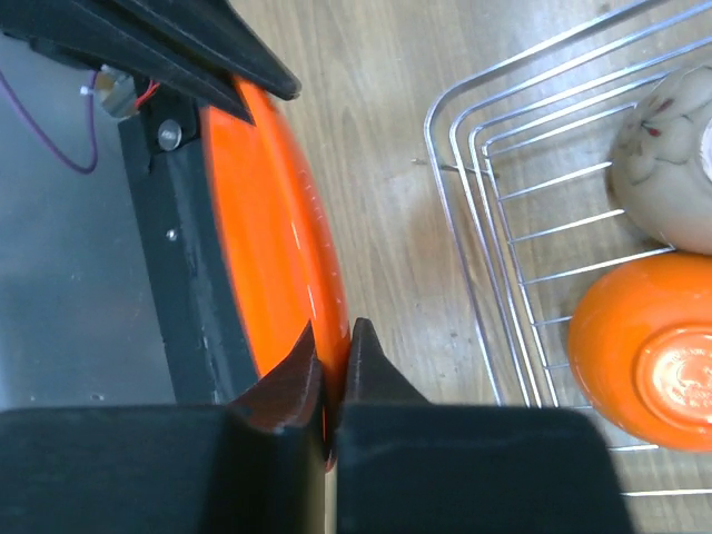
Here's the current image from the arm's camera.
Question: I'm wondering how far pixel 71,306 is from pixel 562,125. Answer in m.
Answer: My estimate is 0.57 m.

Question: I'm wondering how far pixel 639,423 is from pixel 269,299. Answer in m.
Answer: My estimate is 0.21 m.

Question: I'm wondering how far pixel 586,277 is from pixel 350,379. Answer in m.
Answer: My estimate is 0.27 m.

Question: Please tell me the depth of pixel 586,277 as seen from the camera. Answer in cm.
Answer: It's about 30 cm away.

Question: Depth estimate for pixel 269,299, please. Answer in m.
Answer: 0.20 m, roughly.

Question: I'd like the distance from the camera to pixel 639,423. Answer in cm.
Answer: Its depth is about 24 cm.

